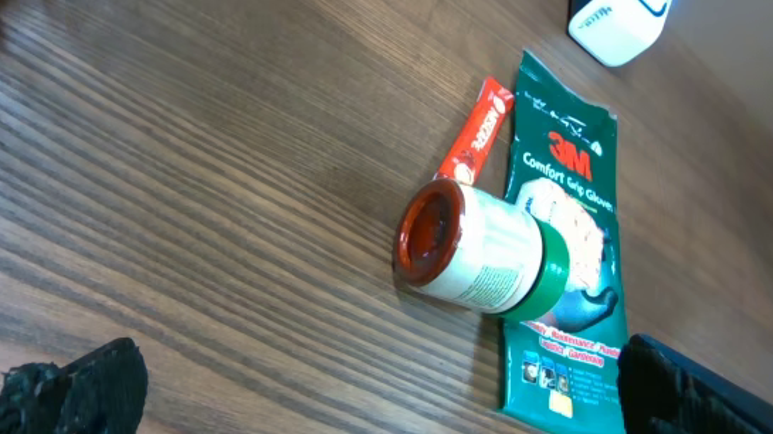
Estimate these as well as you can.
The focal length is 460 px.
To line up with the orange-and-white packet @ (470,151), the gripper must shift right.
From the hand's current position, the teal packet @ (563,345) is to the right.
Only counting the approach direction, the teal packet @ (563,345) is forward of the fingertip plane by 6.8 inches.
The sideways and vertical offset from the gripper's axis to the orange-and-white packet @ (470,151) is 2.4 inches right and 1.7 inches down.
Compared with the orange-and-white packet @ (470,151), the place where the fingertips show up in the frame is lower.
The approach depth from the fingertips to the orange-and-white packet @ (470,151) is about 9.6 inches.
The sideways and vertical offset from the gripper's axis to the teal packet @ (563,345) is 4.9 inches right and 6.3 inches down.
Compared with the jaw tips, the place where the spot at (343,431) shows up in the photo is lower.
